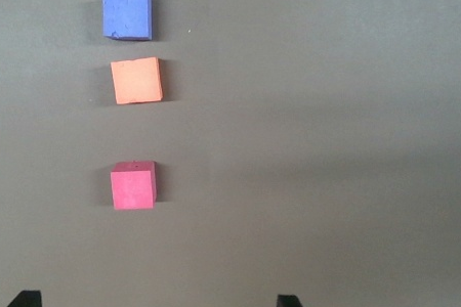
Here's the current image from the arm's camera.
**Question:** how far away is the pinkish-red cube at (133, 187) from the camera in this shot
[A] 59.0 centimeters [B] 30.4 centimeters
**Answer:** [A]

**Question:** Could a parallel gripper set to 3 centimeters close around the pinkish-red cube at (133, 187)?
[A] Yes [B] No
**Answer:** [B]

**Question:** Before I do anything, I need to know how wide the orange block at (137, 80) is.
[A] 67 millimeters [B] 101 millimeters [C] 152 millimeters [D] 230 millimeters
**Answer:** [A]

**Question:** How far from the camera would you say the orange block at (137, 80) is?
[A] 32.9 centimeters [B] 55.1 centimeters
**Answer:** [B]

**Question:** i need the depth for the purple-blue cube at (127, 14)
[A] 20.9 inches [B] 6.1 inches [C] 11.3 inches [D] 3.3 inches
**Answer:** [A]

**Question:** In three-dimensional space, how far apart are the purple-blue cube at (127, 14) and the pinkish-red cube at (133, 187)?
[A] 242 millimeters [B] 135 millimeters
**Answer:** [A]

